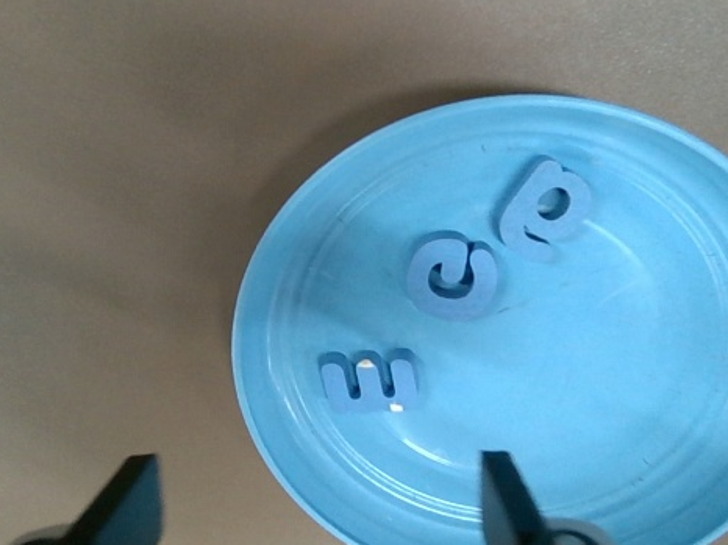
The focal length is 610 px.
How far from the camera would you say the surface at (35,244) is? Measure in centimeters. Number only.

24.1

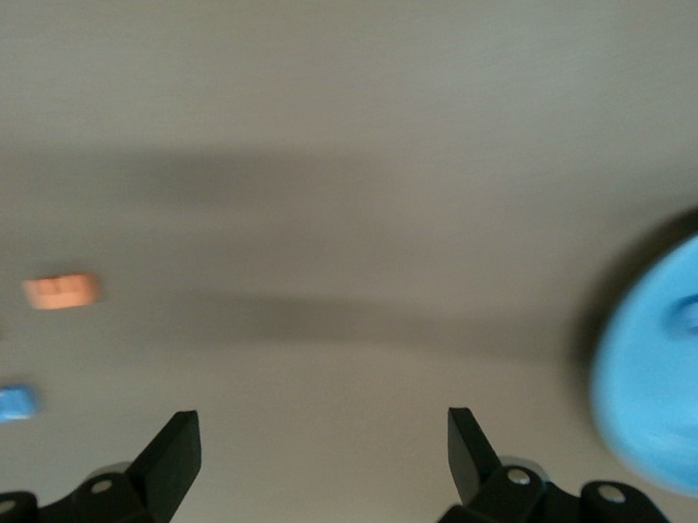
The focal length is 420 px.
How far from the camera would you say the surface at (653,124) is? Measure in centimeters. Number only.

22.8

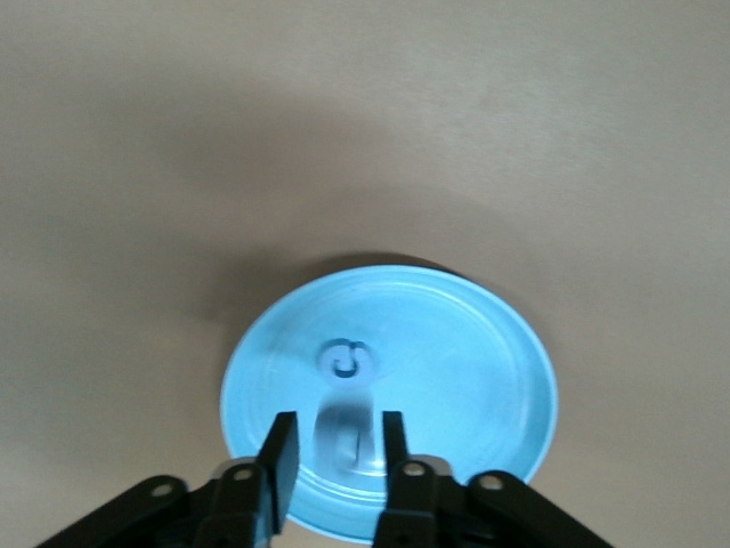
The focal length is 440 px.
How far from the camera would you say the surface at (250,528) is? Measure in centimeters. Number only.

8.9

